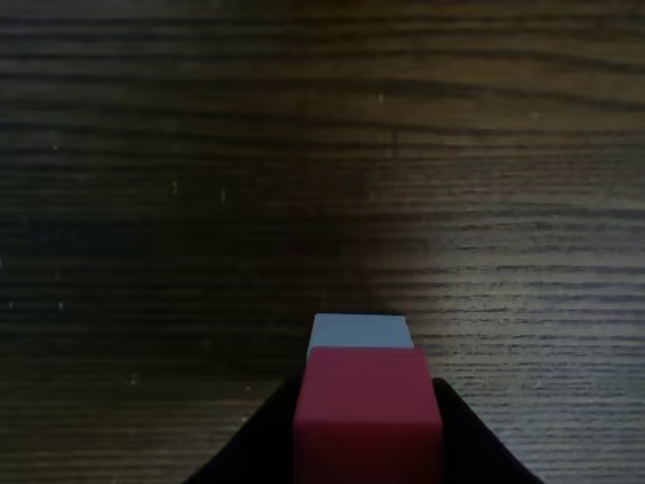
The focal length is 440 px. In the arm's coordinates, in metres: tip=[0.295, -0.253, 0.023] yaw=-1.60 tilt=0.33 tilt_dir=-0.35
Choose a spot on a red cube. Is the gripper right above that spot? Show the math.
Red cube: at (366, 418)
Going straight down, the gripper lands at: (362, 404)
Offset right in the image ≈ -0.001 m
Offset up in the image ≈ 0.011 m, after correcting for the viewing angle (in raw pixels, the point is below the landing spot)
Image right, in the arm's axes = (cos(yaw), sin(yaw)) = (cos(-1.60), sin(-1.60)) = (-0.029, -1.000)
Image up, in the arm's axes = (-sin(yaw), cos(yaw)) = (1.000, -0.029)
Move = offset right × image right + offset up × image up = -0.001 × (-0.029, -1.000) + 0.011 × (1.000, -0.029) = (0.011, 0.001) m
Goal = tip + move = (0.295, -0.253) + (0.011, 0.001) = (0.306, -0.252) m
Length of the move = √(0.011² + 0.001²) = 0.011 m
Lined up (within 0.02 m)? 0.011 < 0.02, so yes
